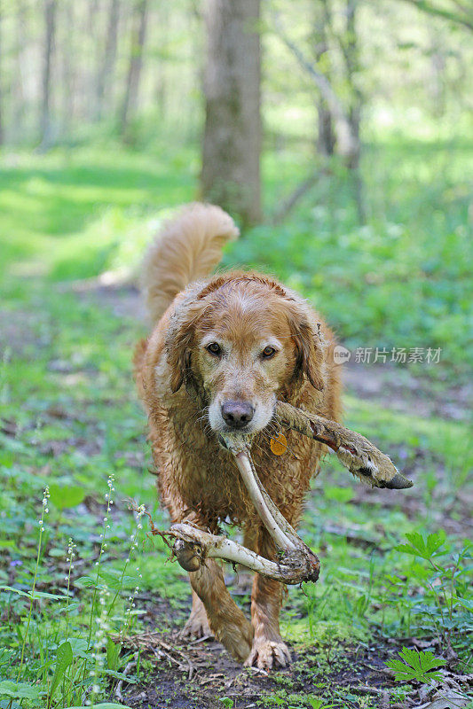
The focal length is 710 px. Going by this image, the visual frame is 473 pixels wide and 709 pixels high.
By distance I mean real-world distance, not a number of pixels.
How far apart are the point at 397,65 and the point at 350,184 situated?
208cm

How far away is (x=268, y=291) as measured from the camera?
309 cm

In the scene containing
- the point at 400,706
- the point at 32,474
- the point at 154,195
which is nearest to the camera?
the point at 400,706

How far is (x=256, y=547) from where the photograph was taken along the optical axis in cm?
315

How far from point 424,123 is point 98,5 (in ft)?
123

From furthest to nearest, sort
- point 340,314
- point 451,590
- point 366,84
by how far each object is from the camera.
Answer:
point 366,84 → point 340,314 → point 451,590

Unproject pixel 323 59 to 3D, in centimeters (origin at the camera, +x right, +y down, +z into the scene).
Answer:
(136, -462, 1119)

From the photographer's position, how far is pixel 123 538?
3738 mm

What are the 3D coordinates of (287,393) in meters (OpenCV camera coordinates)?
(0.22, 0.16, 3.03)

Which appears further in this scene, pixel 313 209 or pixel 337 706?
pixel 313 209

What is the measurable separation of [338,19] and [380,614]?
1103 centimetres

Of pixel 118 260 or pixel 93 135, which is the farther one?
pixel 93 135

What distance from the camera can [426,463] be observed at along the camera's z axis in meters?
5.32

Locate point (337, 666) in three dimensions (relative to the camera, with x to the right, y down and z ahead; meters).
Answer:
(0.40, 1.23, 2.82)

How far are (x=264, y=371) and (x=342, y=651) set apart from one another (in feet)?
3.93

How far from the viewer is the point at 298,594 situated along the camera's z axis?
3.56 metres

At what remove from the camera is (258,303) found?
2963 mm

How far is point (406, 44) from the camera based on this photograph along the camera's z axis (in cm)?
666

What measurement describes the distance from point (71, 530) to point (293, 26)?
1164 centimetres

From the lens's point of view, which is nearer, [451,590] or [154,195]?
[451,590]

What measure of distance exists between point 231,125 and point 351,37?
2337 millimetres

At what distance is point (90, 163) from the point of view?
2636 centimetres

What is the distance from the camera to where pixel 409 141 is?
15164mm
